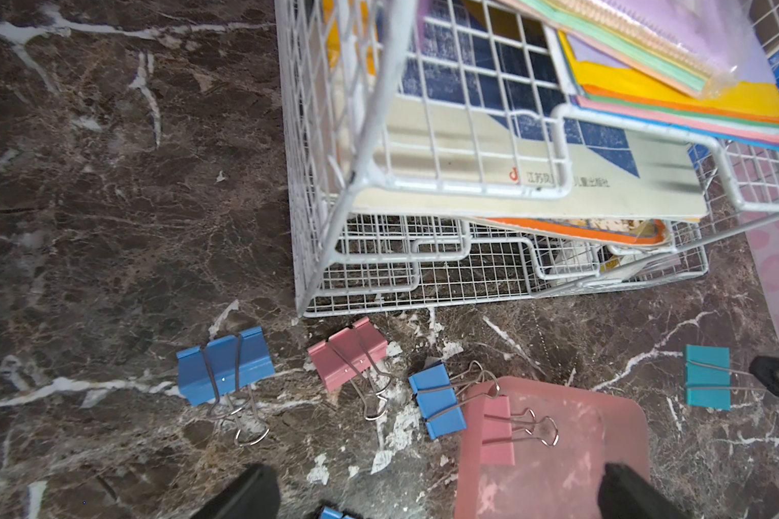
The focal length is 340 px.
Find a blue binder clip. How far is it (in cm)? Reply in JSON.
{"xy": [431, 383], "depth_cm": 28.0}
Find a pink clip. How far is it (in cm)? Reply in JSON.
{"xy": [359, 338], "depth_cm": 25.3}
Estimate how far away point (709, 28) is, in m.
0.119
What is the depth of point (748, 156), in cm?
15.7
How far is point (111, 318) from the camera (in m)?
0.213
